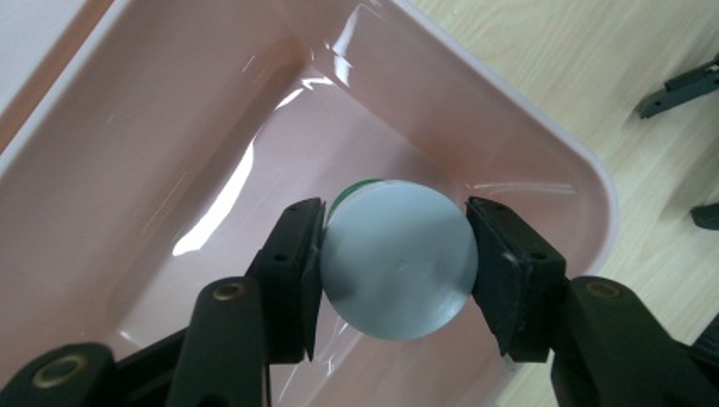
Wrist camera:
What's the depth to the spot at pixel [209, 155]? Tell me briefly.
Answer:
It's about 220 mm away.
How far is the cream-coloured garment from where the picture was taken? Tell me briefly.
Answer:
This image doesn't seem to have a cream-coloured garment in it.
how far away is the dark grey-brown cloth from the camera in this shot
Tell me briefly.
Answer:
I can't spot any dark grey-brown cloth.
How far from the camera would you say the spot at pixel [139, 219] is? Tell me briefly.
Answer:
215 mm or so.
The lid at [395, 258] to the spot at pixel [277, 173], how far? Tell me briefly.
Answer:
My estimate is 150 mm.
